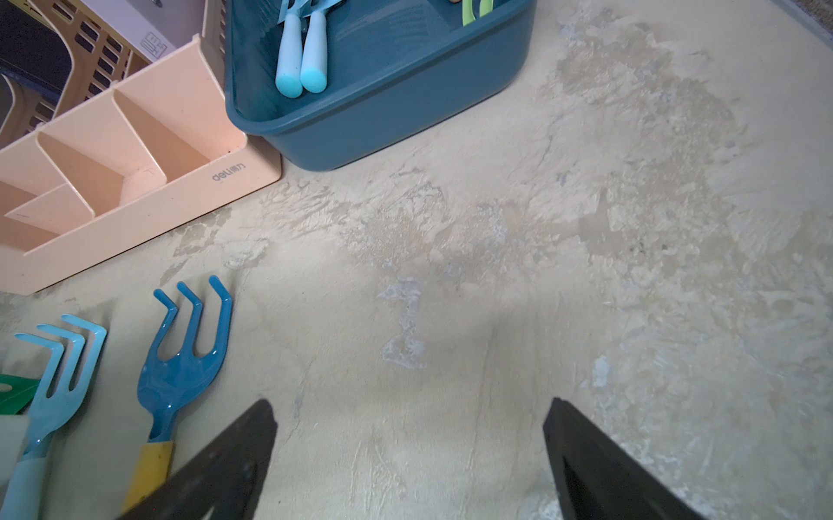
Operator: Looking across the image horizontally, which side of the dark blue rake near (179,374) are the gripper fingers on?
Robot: right
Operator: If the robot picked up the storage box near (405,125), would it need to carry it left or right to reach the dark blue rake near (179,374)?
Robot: left
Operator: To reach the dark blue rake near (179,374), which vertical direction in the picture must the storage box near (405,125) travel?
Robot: down
